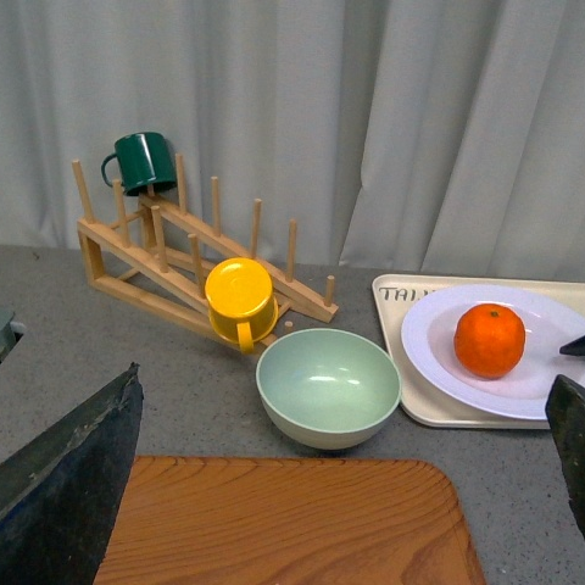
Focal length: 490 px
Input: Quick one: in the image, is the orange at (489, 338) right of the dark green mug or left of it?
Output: right
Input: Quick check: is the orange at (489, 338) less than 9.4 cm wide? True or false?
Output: true
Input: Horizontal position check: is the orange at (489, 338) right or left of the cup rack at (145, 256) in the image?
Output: right
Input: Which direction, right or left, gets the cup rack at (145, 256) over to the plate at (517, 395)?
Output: right
